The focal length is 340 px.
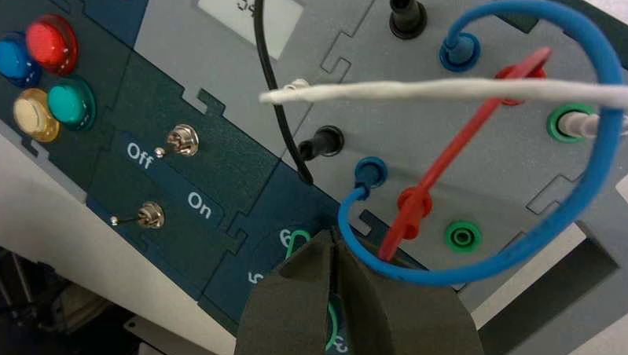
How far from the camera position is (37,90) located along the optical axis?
0.202 m

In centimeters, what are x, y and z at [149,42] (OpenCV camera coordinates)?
(-8.4, -6.9, 16.9)

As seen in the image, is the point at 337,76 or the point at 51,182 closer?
the point at 337,76

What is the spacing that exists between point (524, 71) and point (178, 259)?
19.5 centimetres

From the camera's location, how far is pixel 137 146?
0.616 ft

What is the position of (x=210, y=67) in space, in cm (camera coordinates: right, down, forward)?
(-5.0, -5.3, 16.1)

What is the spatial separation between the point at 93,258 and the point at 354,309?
0.364 meters

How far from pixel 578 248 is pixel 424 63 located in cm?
10.9

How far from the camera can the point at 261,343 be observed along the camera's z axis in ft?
0.227

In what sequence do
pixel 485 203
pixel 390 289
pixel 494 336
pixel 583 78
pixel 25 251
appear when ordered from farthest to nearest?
pixel 25 251 > pixel 494 336 > pixel 485 203 > pixel 583 78 > pixel 390 289

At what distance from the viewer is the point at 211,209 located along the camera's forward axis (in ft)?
0.592

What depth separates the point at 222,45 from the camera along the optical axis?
157 mm

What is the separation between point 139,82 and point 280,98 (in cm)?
8.5

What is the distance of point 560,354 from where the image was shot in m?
0.136

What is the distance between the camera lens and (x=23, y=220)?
1.281 feet

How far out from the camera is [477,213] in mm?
135

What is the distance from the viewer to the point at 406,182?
142 millimetres

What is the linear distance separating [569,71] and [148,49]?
184 millimetres

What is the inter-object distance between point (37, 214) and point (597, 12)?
501mm

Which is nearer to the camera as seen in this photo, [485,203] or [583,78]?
[583,78]

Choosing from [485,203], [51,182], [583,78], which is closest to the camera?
[583,78]

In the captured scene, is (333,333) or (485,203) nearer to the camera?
(485,203)

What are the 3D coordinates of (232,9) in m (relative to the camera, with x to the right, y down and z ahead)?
(-0.037, -0.077, 0.151)
